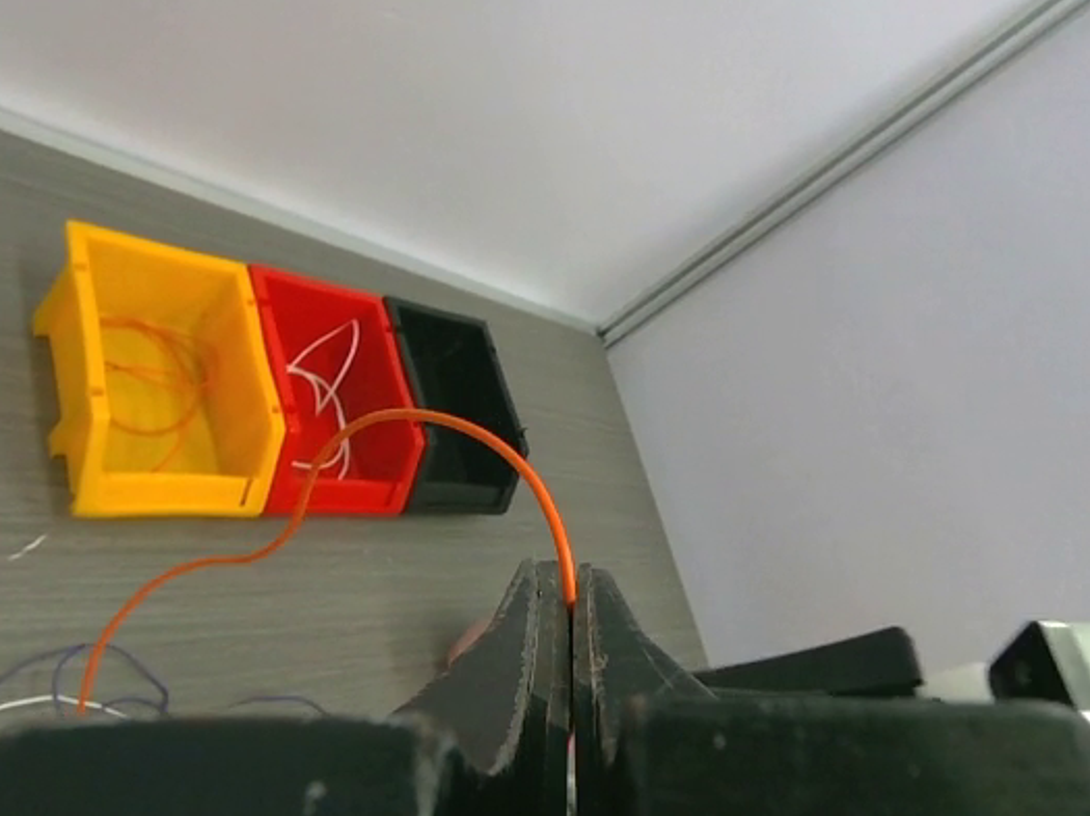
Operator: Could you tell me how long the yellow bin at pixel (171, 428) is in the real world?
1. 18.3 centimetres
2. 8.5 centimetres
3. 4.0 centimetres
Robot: 1
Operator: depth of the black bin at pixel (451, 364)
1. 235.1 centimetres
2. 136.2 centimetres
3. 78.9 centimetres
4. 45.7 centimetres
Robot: 3
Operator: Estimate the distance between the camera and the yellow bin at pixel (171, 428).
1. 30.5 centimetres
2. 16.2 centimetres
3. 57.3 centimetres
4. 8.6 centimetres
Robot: 3
